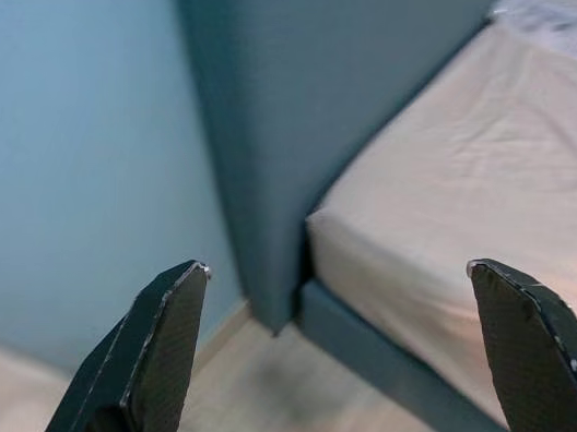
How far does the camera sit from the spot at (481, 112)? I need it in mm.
787mm
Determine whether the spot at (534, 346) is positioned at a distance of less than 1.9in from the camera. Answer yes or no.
No
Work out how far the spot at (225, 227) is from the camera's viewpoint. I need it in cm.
74.4cm
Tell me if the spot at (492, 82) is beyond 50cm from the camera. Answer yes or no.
Yes
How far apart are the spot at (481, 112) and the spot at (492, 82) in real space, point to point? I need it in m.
0.094m
